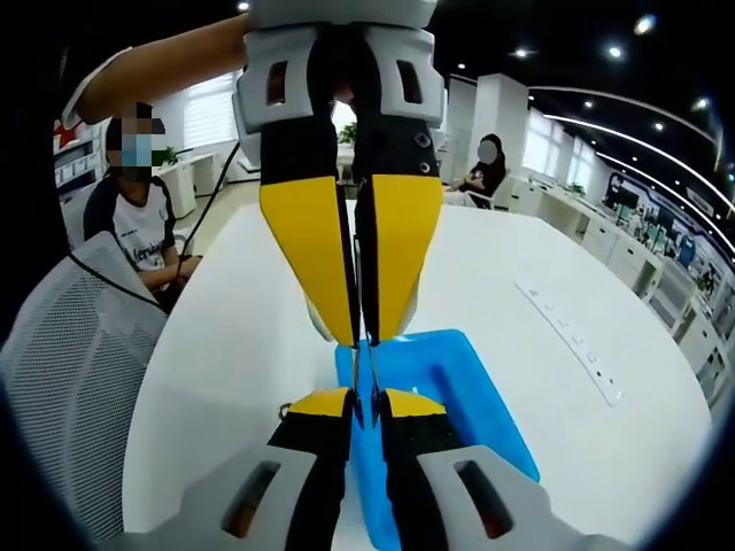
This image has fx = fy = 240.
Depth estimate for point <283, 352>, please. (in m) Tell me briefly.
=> Maybe 0.24 m.
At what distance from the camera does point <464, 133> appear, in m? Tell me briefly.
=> Maybe 3.73 m.
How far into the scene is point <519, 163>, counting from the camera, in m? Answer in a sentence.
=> I'd say 3.50 m.
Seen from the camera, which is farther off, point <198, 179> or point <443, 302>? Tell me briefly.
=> Point <198, 179>, I'd say.
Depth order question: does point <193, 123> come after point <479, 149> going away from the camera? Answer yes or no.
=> Yes
